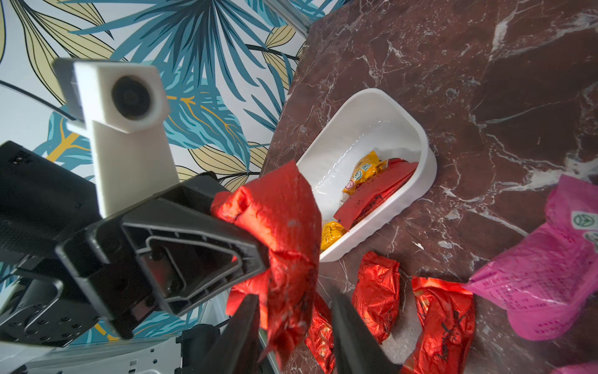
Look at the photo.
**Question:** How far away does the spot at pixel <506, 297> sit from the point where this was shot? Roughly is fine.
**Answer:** About 16 cm

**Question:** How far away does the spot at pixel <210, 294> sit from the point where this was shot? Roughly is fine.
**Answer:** About 12 cm

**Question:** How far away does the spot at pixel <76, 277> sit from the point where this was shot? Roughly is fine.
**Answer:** About 11 cm

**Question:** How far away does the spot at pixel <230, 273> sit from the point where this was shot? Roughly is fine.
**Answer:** About 11 cm

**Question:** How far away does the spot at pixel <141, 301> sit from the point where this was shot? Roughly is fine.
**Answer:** About 13 cm

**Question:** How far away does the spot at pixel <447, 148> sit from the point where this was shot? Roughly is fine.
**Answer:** About 25 cm

